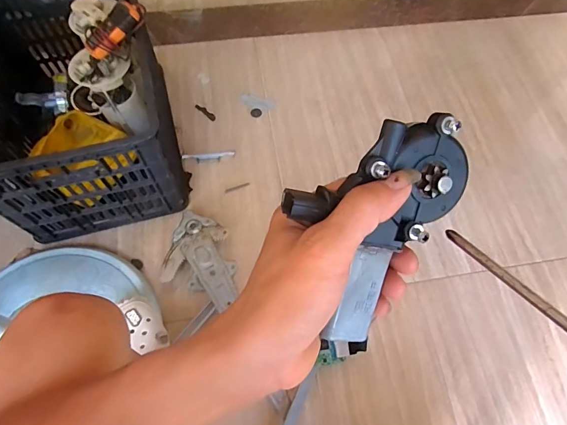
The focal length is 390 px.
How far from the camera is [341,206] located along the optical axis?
0.664 ft

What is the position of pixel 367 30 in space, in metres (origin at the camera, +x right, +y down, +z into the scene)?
(0.243, -0.525, 1.109)

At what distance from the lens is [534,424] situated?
2.194ft

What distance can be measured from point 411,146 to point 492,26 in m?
1.12

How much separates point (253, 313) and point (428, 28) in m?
1.15

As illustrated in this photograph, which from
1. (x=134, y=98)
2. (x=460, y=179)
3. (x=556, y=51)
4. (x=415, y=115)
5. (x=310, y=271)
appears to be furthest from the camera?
(x=556, y=51)

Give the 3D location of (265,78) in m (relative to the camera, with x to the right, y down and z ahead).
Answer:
(-0.048, -0.351, 1.020)

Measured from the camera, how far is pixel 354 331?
0.24 metres

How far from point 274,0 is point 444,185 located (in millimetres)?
1142

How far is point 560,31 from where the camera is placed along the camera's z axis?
1083 millimetres

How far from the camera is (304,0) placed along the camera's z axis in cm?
116.4

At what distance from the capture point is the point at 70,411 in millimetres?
216

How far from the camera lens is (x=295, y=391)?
0.68 metres

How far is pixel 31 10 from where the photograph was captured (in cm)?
86.7

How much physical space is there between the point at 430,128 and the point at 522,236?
73.5 centimetres

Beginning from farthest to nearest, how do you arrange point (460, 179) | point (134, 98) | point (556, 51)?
point (556, 51) → point (134, 98) → point (460, 179)

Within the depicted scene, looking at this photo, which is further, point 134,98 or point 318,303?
point 134,98

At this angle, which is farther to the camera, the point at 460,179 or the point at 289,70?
the point at 289,70

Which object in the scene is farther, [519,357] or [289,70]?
[289,70]

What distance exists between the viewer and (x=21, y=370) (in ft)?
0.86

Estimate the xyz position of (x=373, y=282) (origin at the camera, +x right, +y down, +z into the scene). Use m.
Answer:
(0.055, 0.042, 0.233)

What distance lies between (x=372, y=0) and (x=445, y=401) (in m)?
1.08

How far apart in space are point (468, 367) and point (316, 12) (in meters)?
1.00
